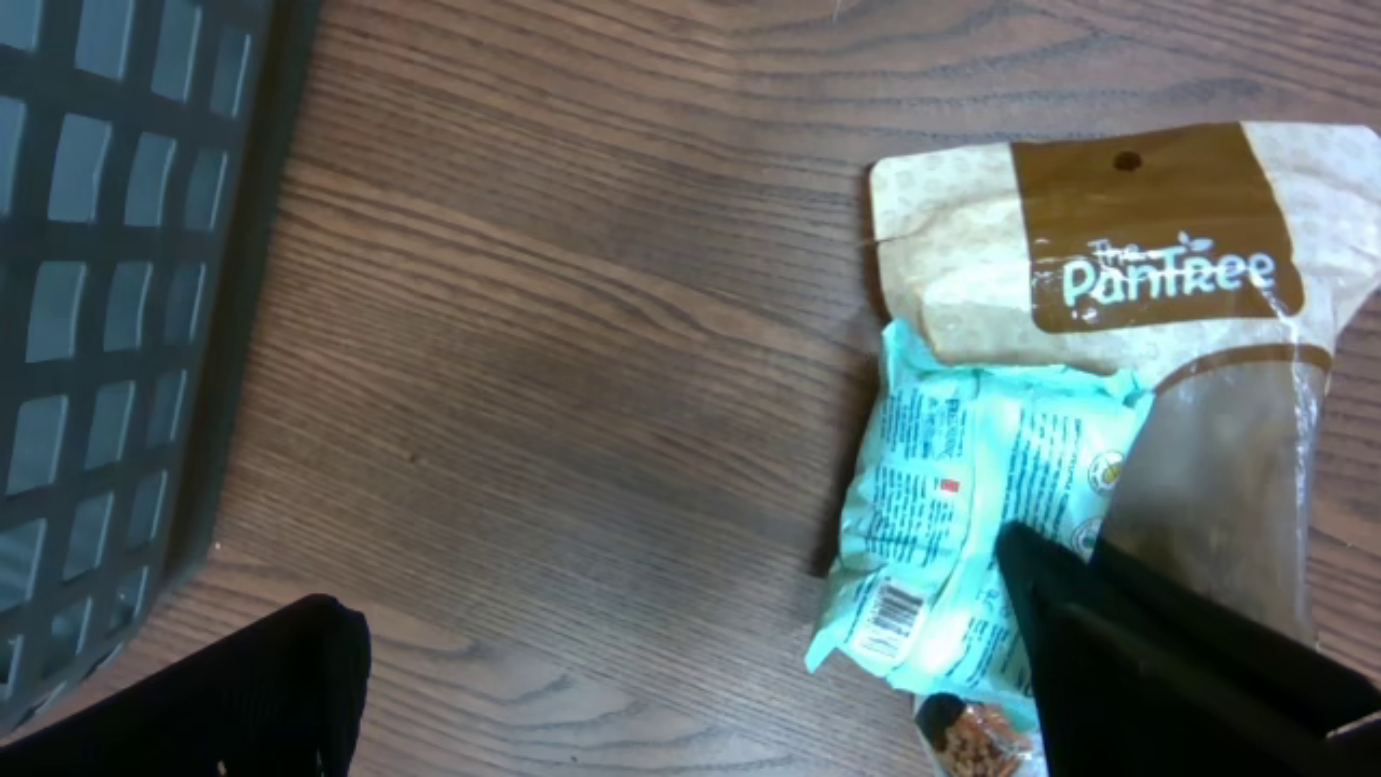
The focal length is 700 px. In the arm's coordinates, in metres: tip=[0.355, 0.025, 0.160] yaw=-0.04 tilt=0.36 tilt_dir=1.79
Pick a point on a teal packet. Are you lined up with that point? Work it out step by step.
Teal packet: pixel (995, 441)
Going straight down, the gripper lands at: (733, 431)
Error right in the image ≈ 0.079 m
Error up in the image ≈ 0.007 m
Image right, in the arm's axes = (cos(yaw), sin(yaw)) = (cos(-0.04), sin(-0.04)) = (0.999, -0.040)
Image up, in the arm's axes = (-sin(yaw), cos(yaw)) = (0.040, 0.999)
Move = error right × image right + error up × image up = 0.079 × (0.999, -0.040) + 0.007 × (0.040, 0.999) = (0.079, 0.004) m
Goal = tip + move = (0.355, 0.025) + (0.079, 0.004) = (0.434, 0.029) m
Distance to move = √(0.079² + 0.004²) = 0.079 m
Lined up (within 0.02 m)? 0.079 ≥ 0.02, so no
